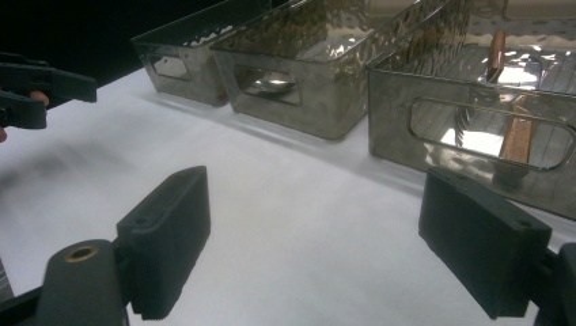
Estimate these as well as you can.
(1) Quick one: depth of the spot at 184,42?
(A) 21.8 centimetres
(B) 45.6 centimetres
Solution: B
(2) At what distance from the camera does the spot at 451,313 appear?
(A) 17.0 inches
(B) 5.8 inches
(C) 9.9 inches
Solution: B
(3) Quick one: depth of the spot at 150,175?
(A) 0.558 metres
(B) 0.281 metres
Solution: B
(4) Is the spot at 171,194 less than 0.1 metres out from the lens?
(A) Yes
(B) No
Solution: A
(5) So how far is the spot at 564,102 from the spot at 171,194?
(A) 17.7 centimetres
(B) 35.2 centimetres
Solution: A
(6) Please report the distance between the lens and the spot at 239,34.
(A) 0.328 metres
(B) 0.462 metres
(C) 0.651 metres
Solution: A
